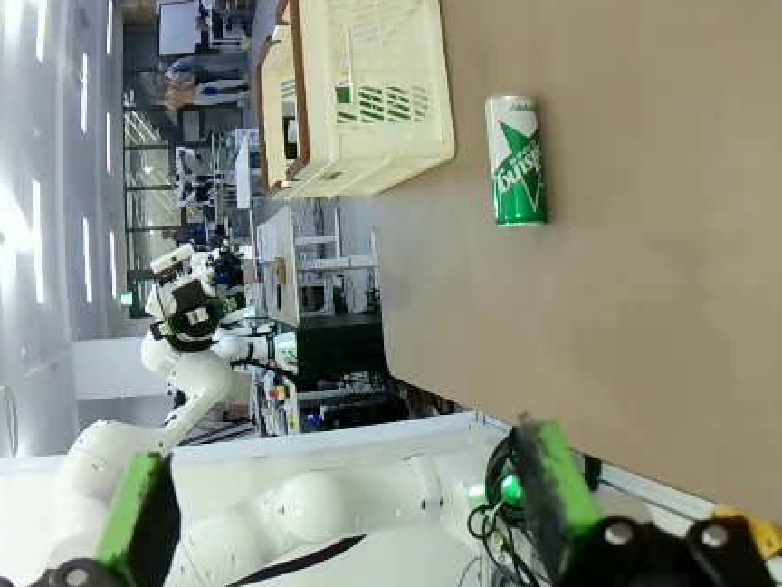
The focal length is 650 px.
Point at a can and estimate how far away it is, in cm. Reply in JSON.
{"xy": [511, 115], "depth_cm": 61.7}
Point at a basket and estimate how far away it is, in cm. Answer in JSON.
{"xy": [350, 69], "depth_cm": 79.2}
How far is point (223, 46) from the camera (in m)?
5.334
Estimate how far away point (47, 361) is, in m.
4.347
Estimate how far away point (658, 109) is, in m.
0.466
